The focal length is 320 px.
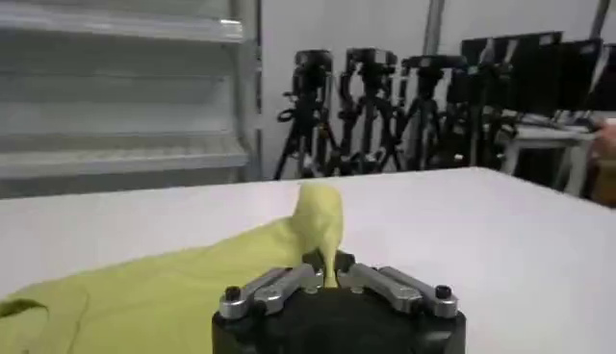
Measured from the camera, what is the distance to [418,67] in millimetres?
1335

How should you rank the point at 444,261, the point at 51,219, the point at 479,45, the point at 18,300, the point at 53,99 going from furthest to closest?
the point at 479,45 > the point at 53,99 > the point at 51,219 > the point at 444,261 > the point at 18,300

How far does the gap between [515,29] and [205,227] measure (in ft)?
7.44

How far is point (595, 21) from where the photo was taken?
2.05m

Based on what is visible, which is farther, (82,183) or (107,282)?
(82,183)

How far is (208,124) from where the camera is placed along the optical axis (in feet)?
4.26

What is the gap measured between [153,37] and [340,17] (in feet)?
3.30

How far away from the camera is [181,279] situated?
277mm

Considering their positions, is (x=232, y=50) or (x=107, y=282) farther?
(x=232, y=50)

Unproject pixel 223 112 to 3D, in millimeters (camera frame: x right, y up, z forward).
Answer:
(-349, 283, 1301)

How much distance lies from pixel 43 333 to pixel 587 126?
6.711 ft

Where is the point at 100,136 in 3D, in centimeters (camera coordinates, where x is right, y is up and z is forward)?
(-76.3, 16.5, 115.4)

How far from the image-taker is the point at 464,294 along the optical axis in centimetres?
28.6

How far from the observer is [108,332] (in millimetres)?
223

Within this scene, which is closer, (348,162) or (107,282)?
(107,282)

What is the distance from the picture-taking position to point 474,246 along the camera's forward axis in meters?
0.37

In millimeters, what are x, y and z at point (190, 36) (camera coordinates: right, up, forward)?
(-328, 400, 870)

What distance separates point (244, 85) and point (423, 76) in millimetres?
759

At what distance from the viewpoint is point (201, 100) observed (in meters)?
1.26

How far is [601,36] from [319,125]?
2.27 m

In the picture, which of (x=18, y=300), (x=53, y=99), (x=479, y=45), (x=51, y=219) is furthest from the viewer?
(x=479, y=45)

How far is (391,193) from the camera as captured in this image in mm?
534

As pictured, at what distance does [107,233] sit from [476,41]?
196.2cm
